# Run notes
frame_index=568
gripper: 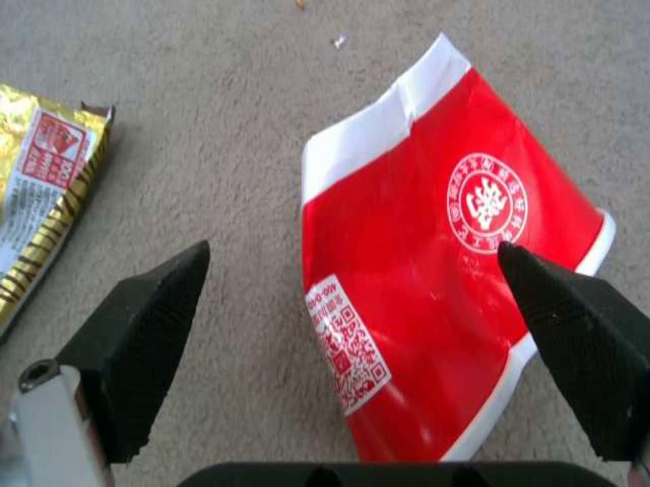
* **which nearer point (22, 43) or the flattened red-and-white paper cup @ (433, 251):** flattened red-and-white paper cup @ (433, 251)
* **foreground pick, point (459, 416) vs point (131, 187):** point (459, 416)
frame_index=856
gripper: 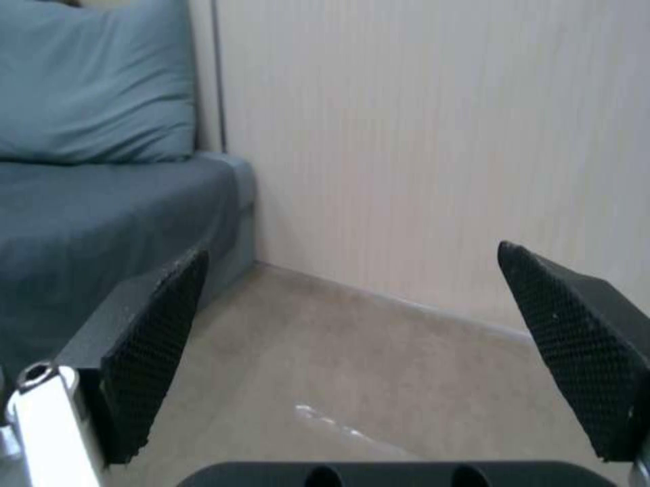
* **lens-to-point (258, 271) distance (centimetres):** 110.2
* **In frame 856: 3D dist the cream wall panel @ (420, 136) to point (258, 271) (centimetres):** 60.2
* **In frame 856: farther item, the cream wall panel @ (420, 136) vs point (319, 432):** cream wall panel @ (420, 136)
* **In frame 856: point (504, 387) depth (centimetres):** 71.3
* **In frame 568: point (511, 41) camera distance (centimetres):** 23.4
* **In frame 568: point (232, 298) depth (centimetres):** 18.3
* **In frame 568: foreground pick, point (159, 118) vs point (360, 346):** point (360, 346)
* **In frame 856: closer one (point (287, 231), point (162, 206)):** point (162, 206)
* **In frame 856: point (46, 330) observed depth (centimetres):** 53.5
